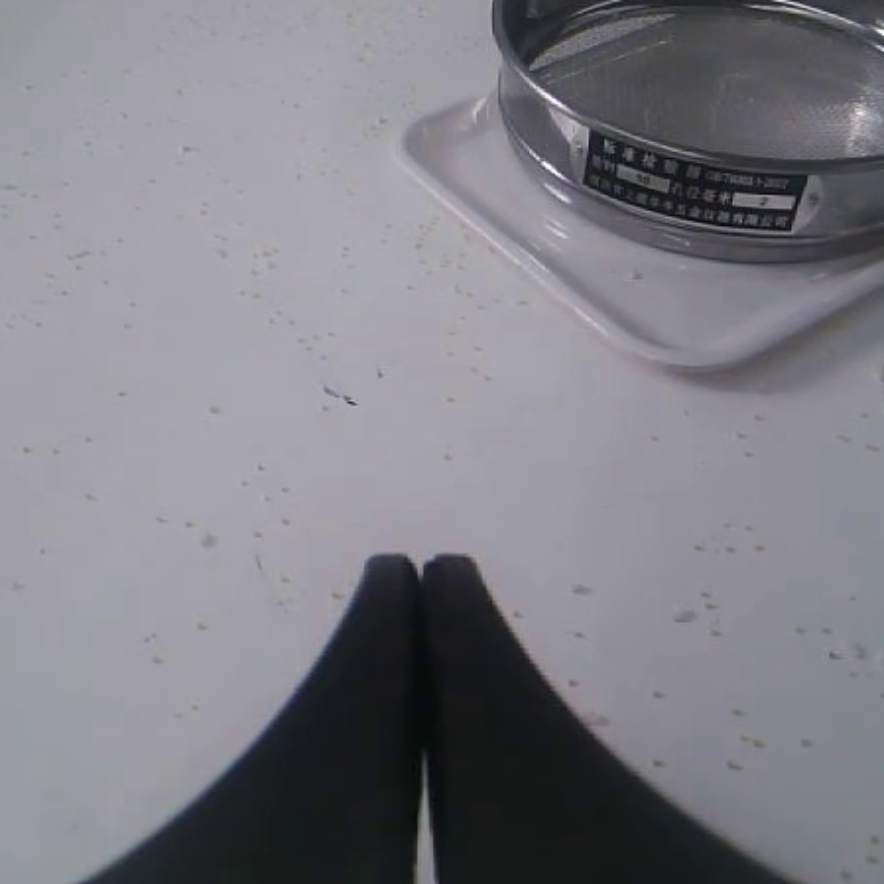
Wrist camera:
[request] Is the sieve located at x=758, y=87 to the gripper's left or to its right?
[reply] Right.
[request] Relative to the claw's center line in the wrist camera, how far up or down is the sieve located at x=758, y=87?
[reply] 3.7 centimetres up.
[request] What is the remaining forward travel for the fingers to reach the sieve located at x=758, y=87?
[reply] 34.5 centimetres.
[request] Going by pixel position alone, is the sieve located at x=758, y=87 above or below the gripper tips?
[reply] Above.
